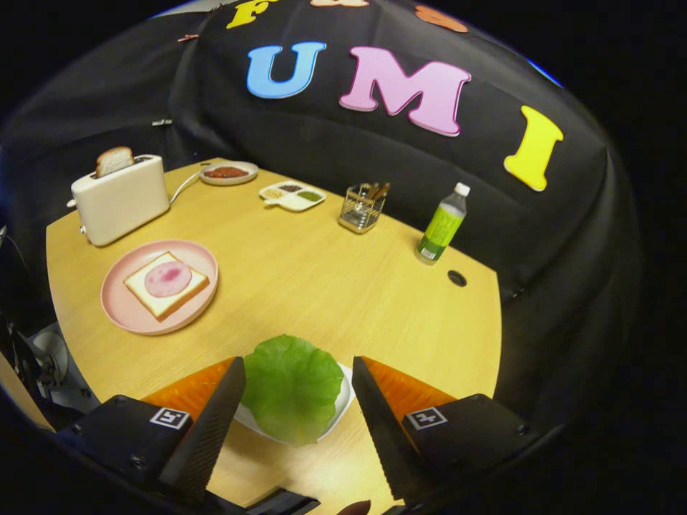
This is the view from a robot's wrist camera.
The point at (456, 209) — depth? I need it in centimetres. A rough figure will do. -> That's 43 cm.
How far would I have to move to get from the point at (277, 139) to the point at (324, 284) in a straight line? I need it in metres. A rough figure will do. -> About 0.65 m apart.
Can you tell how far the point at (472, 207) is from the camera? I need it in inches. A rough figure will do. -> About 24 in from the camera.
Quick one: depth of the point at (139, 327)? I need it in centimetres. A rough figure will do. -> Maybe 21 cm.
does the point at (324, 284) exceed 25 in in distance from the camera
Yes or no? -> no
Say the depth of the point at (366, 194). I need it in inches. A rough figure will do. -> 20 in from the camera.
